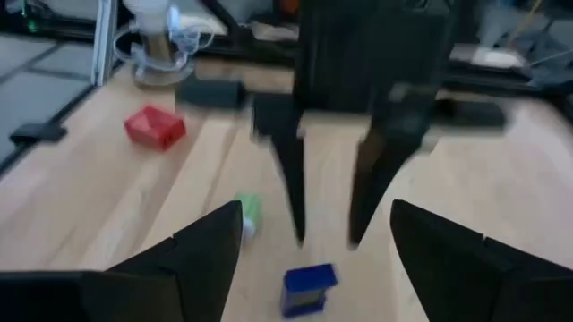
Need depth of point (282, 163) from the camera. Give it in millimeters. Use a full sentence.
Measured from the camera, point (282, 163) is 166 mm away.
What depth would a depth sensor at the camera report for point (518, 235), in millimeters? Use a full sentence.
From the lens, point (518, 235) is about 302 mm away.
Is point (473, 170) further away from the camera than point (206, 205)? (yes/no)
Yes
